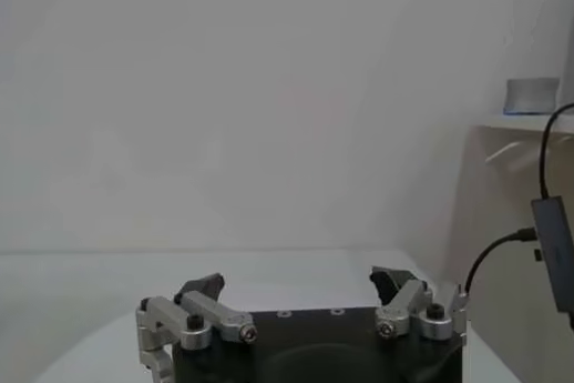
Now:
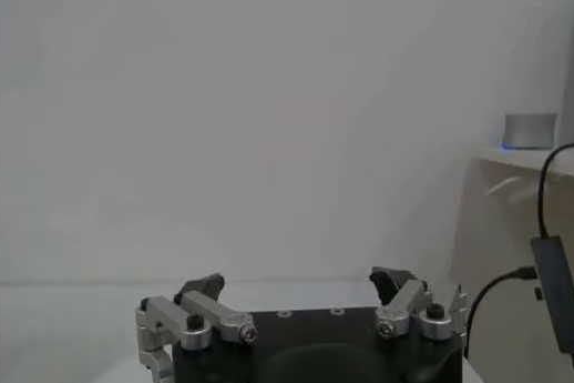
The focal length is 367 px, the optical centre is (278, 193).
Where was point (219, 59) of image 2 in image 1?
[216, 22]
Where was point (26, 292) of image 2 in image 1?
[21, 262]
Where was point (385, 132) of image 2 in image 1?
[384, 99]
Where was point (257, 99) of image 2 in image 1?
[255, 64]
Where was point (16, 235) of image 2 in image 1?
[9, 205]
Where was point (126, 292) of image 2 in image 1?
[123, 261]
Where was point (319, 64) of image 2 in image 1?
[318, 28]
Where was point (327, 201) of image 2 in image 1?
[325, 170]
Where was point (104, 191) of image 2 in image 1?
[99, 159]
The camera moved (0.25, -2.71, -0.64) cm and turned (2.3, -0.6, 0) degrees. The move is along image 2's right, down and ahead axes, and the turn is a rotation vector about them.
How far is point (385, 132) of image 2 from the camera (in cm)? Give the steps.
Match in image 1: (384, 99)
Lens distortion: small
With the camera's turn undone = (384, 99) rotated by (-2.3, 0.6, 0) degrees = (387, 114)
Parallax in y = 114 - 132 = -18 px
Pixels from centre = 114 - 193 = -79 px
Depth = (focal length * move down - pixels from centre * move ahead) / parallax = (367 * (-2.71) - (-79) * (-0.64)) / (-18) = (-994.57 - 50.56) / (-18) = -1045.13 / (-18) = 58.1 cm
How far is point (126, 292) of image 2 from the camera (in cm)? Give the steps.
Match in image 1: (123, 261)
Lens distortion: small
With the camera's turn undone = (123, 261) rotated by (-2.3, 0.6, 0) degrees = (126, 276)
Parallax in y = 276 - 292 = -16 px
Pixels from centre = 276 - 193 = 83 px
Depth = (focal length * move down - pixels from centre * move ahead) / parallax = (367 * (-2.71) - 83 * (-0.64)) / (-16) = (-994.57 - (-53.12)) / (-16) = -941.45 / (-16) = 58.8 cm
